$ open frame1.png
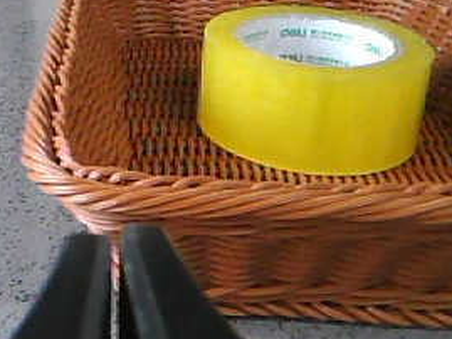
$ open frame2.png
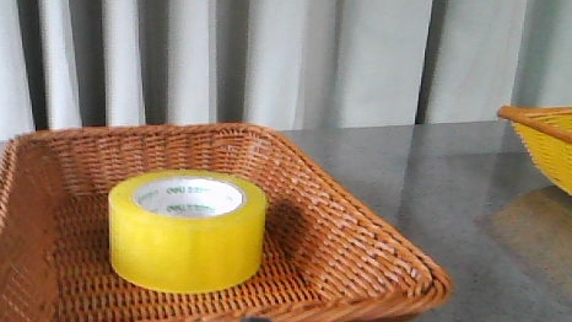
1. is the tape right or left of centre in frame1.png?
right
